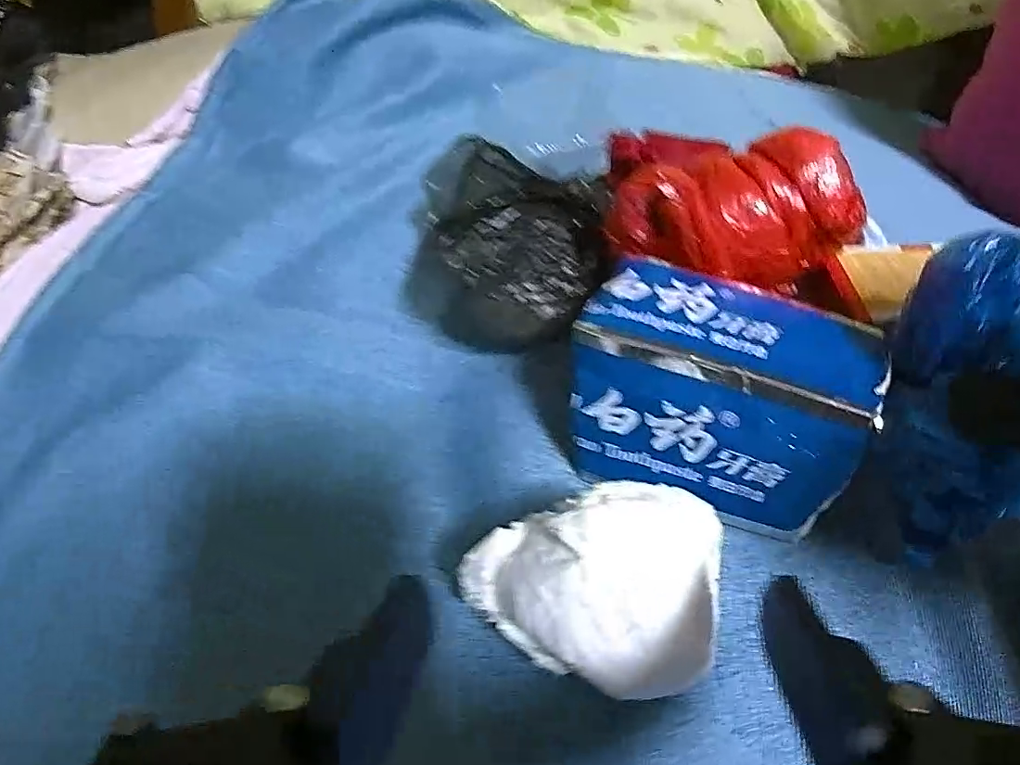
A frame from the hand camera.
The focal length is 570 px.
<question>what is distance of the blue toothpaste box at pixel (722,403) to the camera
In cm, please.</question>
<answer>Looks like 15.4 cm.</answer>
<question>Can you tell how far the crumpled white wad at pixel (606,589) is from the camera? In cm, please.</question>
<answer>Depth: 12.7 cm.</answer>
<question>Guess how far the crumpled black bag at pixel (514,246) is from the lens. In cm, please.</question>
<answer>It's roughly 19.0 cm from the lens.</answer>
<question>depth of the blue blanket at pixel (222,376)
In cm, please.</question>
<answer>I'd estimate 19.7 cm.</answer>
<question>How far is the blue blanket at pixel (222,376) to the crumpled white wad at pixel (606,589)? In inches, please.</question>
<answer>The distance is about 7.1 in.</answer>
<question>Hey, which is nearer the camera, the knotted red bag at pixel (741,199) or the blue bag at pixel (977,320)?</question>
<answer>The blue bag is closest.</answer>
